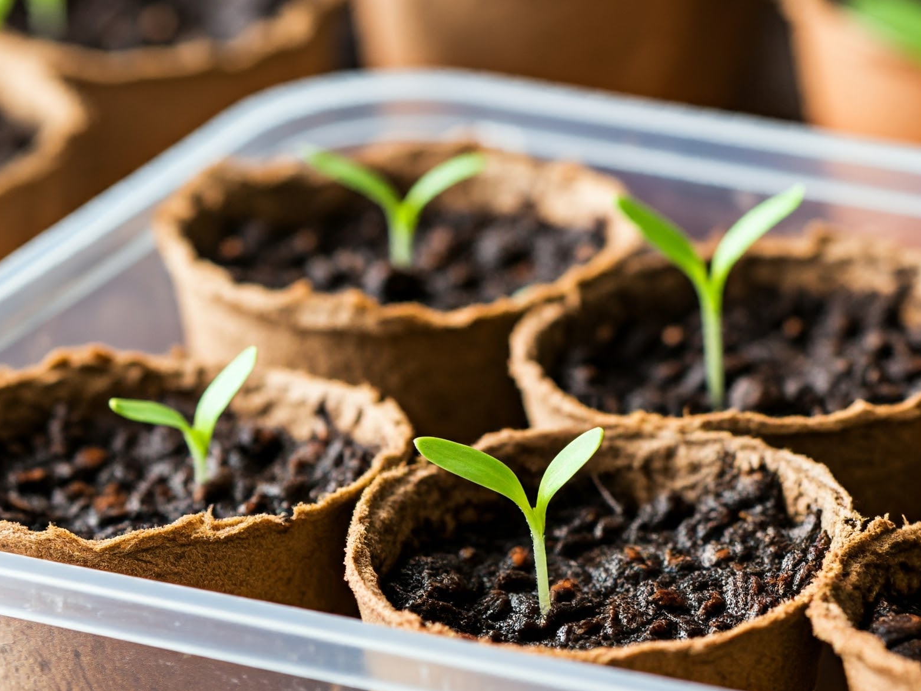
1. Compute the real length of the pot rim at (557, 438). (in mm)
My estimate is 65 mm.
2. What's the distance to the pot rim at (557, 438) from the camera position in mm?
Looks like 339 mm.
